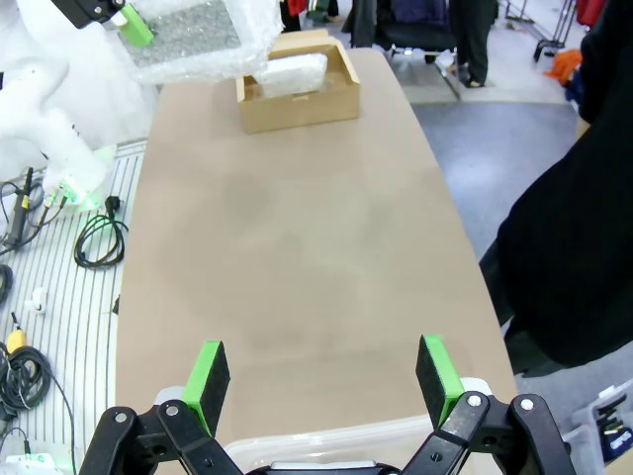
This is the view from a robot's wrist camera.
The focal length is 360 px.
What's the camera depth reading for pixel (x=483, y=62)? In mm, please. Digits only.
2102
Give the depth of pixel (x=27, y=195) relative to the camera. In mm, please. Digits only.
811
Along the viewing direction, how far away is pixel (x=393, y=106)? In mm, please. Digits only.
750
